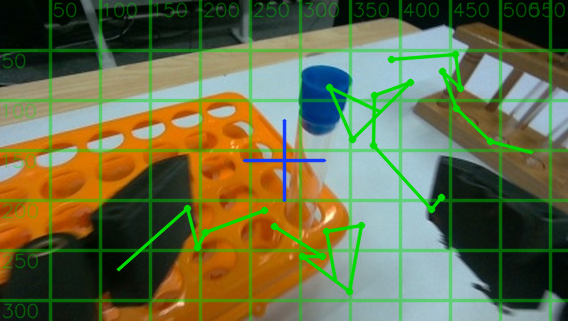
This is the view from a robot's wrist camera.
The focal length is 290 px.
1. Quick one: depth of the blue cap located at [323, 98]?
9.0 centimetres.
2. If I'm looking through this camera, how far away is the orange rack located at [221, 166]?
15.4 centimetres.
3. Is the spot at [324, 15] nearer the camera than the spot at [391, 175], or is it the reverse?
The spot at [391, 175].
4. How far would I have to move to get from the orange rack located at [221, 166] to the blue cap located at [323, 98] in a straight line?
8.1 centimetres.
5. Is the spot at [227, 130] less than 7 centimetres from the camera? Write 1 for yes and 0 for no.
0
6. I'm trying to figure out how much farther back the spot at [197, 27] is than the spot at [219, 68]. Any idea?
146.1 centimetres.
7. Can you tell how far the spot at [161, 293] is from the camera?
10.8 centimetres.
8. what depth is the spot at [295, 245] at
12.7 centimetres.
